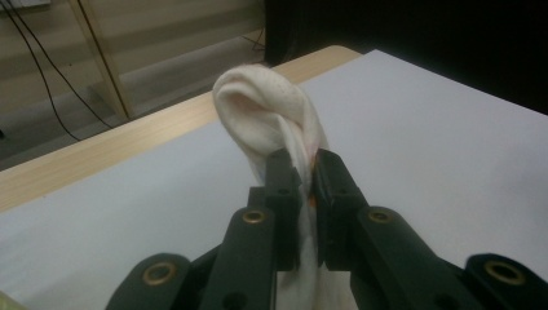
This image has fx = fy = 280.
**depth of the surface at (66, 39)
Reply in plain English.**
The surface at (66, 39) appears at a camera distance of 108cm.

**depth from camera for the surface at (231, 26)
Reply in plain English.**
The distance from the camera to the surface at (231, 26) is 156cm.

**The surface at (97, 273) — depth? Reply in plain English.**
From where the picture was taken, the surface at (97, 273) is about 24cm away.

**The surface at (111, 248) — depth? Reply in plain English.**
Along the camera's viewing axis, the surface at (111, 248) is 26cm out.

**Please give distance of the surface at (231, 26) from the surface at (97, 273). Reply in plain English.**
The direct distance between the surface at (231, 26) and the surface at (97, 273) works out to 155cm.

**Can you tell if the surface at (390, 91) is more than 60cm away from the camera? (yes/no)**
No.

